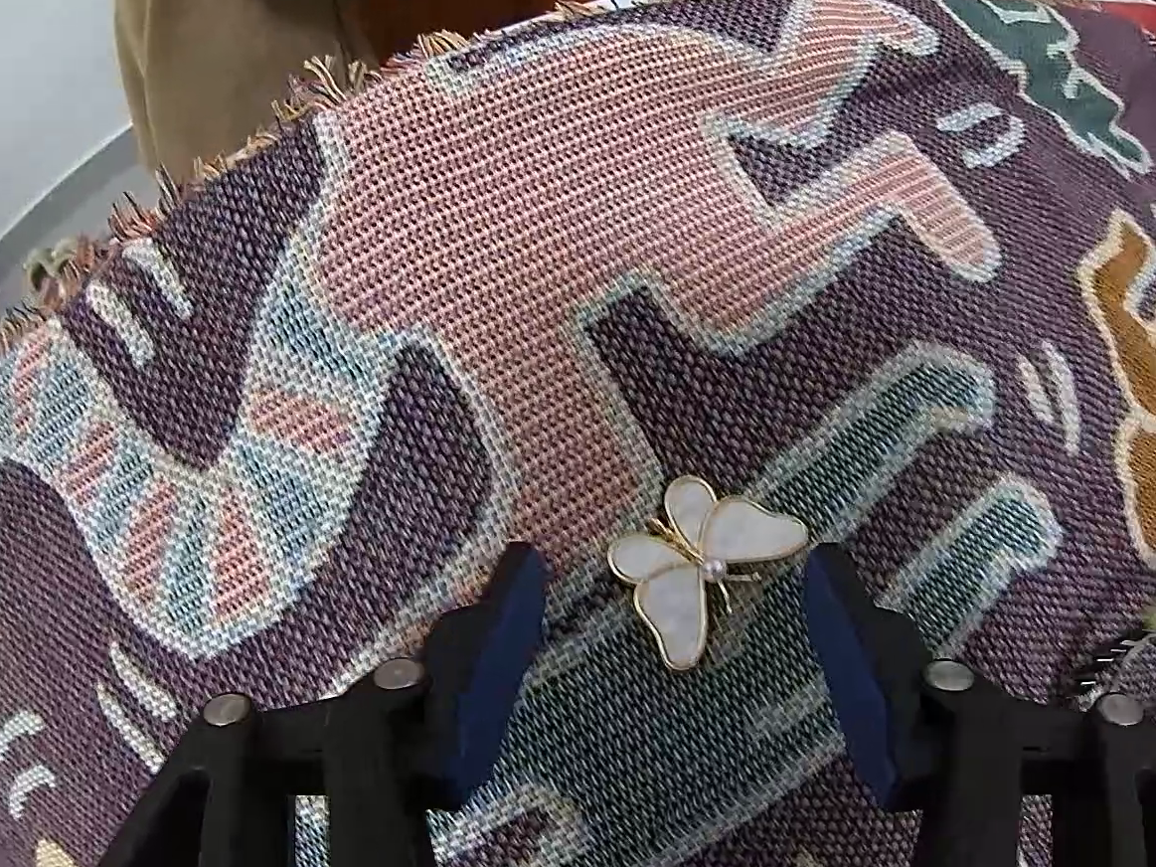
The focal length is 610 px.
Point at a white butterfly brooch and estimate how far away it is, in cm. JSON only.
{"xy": [673, 566], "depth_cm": 12.6}
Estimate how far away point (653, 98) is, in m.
0.149
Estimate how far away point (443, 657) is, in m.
0.080
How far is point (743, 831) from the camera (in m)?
0.109
